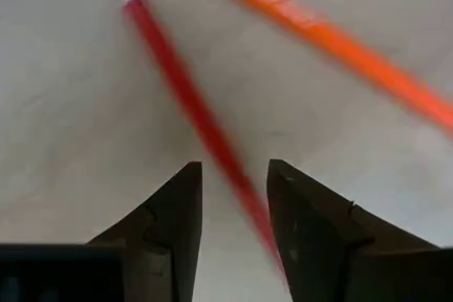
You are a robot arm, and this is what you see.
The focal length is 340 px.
1. In the camera view, does sliding the thin orange pencil at (331,40) away from the thin red pencil at (192,112) mean moving it right or left? Return JSON.
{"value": "right"}
2. Which way should the thin orange pencil at (331,40) slide to get closer to the centre of the photo, left or right? Return JSON.
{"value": "left"}
3. Treating the picture as a map oriented with north at the top, which is further south: the thin orange pencil at (331,40) or the thin red pencil at (192,112)? Return JSON.
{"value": "the thin red pencil"}
